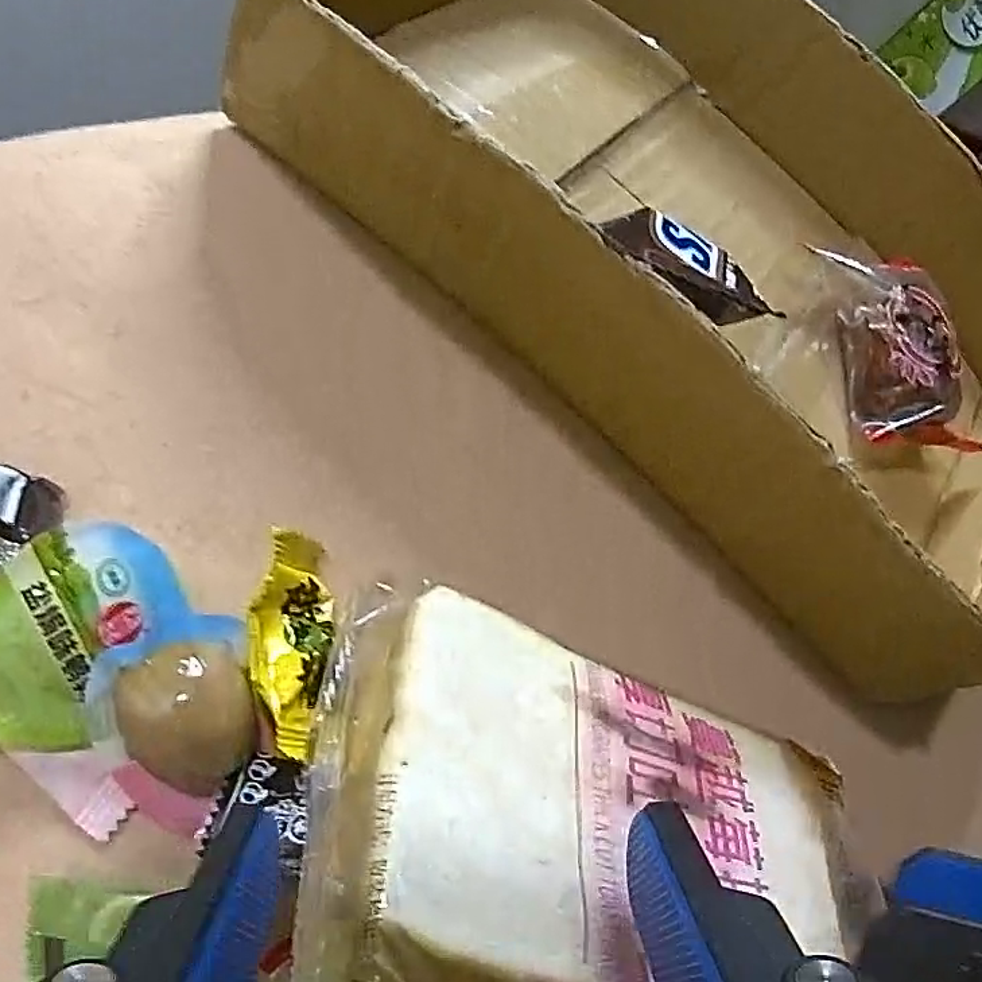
<question>After spinning the image half a turn, is the green packet @ <43, 644> on the left-hand side? Answer in JSON.</question>
<answer>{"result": "no"}</answer>
<question>If a spotlight sweeping sideways lit the yellow sweet @ <292, 644> first and then the green packet @ <43, 644>, which way was it moving, left or right? Answer in JSON.</question>
<answer>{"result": "left"}</answer>
